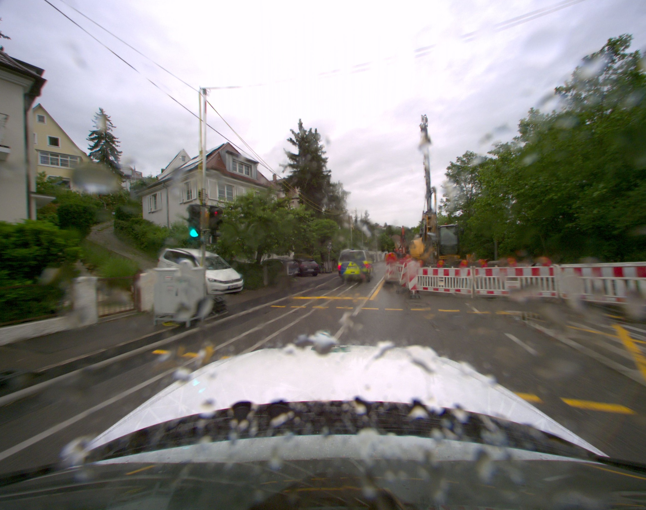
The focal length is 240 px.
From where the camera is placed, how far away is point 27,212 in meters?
8.73

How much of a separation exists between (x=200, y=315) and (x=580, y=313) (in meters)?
10.1

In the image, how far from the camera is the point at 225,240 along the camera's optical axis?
1217 centimetres

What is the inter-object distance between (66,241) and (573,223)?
19064 millimetres

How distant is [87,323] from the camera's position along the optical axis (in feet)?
18.1

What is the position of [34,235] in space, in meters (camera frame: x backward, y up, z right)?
(-5.10, 0.38, -6.18)

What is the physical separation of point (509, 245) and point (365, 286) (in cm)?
1755

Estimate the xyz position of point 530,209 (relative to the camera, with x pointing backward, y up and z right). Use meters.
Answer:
(-14.40, 2.57, 12.07)

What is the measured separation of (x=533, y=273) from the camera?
7511 millimetres

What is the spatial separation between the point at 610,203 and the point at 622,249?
2.29 m

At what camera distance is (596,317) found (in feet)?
20.8

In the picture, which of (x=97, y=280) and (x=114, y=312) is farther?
(x=114, y=312)

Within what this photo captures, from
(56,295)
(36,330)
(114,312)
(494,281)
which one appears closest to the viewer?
(36,330)

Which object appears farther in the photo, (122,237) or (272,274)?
(122,237)

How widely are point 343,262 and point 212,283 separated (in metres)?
7.16

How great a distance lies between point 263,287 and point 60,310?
7.53 meters

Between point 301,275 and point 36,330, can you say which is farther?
point 301,275

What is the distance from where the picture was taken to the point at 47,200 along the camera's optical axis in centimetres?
1186

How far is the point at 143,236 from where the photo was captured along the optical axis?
17.1 m

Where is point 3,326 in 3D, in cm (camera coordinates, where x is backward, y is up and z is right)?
(-454, -135, -609)

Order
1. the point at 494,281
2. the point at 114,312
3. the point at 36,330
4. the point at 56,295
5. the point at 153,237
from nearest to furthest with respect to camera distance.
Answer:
the point at 36,330
the point at 56,295
the point at 114,312
the point at 494,281
the point at 153,237

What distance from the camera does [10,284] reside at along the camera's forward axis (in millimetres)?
4721

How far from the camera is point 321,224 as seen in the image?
2614 cm
